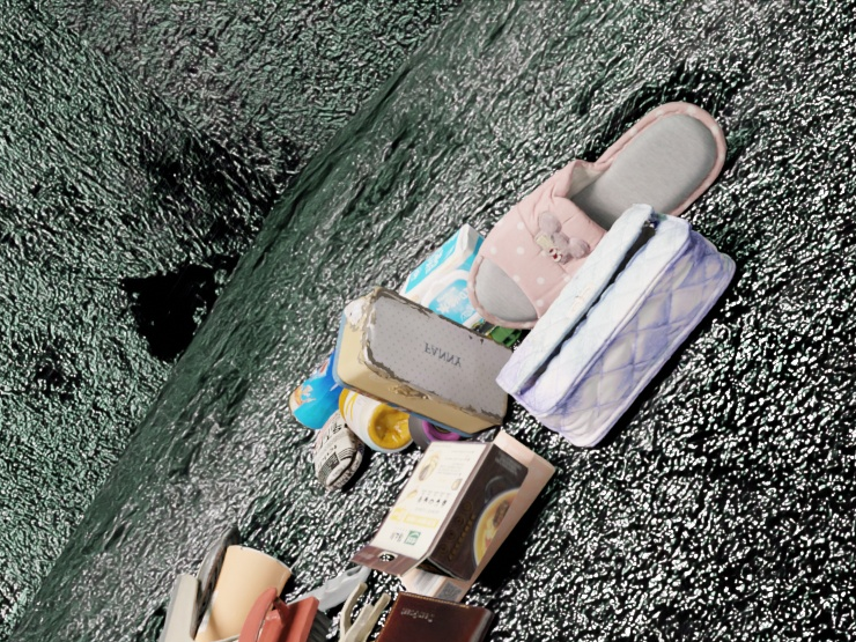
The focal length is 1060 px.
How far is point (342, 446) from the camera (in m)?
1.260
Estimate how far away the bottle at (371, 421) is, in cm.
122.1
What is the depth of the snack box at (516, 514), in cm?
88.5
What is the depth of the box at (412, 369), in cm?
98.4
